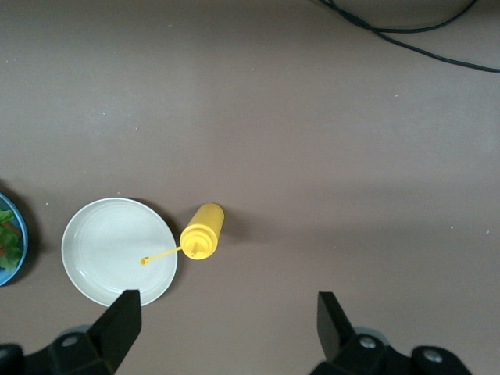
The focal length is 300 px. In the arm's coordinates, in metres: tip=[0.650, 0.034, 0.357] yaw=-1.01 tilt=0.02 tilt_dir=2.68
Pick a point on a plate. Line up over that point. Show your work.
Plate: pixel (113, 232)
Where the gripper would land: (246, 197)
Error right in the image ≈ -0.232 m
Error up in the image ≈ -0.057 m
Image right, in the arm's axes = (cos(yaw), sin(yaw)) = (cos(-1.01), sin(-1.01)) = (0.532, -0.847)
Image up, in the arm's axes = (-sin(yaw), cos(yaw)) = (0.847, 0.532)
Move = error right · image right + error up · image up = -0.232 · (0.532, -0.847) + (-0.057) · (0.847, 0.532) = (-0.172, 0.166) m
New position = tip + move = (0.650, 0.034) + (-0.172, 0.166) = (0.478, 0.200) m
Distance to move = √((-0.172)² + 0.166²) = 0.239 m
Lined up before the move (within 0.02 m)? 0.239 ≥ 0.02, so no
